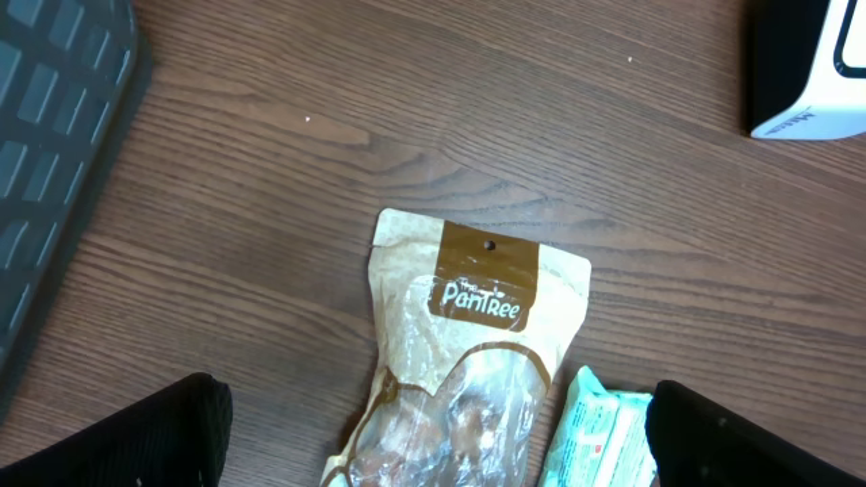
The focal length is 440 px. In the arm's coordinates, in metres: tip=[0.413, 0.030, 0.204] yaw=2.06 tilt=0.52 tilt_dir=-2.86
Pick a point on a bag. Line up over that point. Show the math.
Bag: pixel (467, 353)
Going straight down, the gripper lands at: (399, 312)
Error right in the image ≈ 0.044 m
Error up in the image ≈ -0.027 m
Image right, in the arm's axes = (cos(yaw), sin(yaw)) = (cos(2.06), sin(2.06)) = (-0.470, 0.883)
Image up, in the arm's axes = (-sin(yaw), cos(yaw)) = (-0.883, -0.470)
Move = error right × image right + error up × image up = 0.044 × (-0.470, 0.883) + (-0.027) × (-0.883, -0.470) = (0.003, 0.052) m
New position = tip + move = (0.413, 0.030) + (0.003, 0.052) = (0.416, 0.082) m
Length of the move = √(0.003² + 0.052²) = 0.052 m
Lined up to begin with (within 0.02 m)? 0.052 ≥ 0.02, so no
